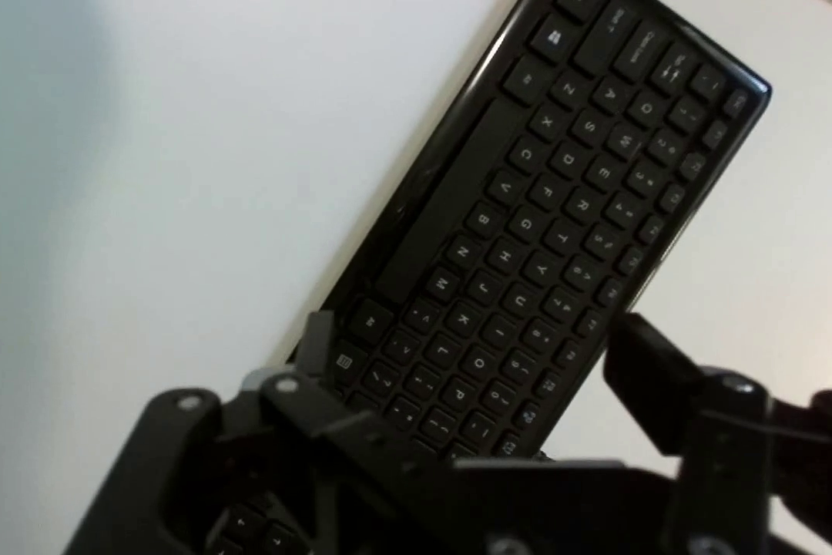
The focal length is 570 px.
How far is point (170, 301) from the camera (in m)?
0.280
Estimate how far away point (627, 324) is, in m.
0.152
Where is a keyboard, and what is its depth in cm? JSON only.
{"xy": [607, 109], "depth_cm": 27.8}
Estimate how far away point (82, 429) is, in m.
0.282
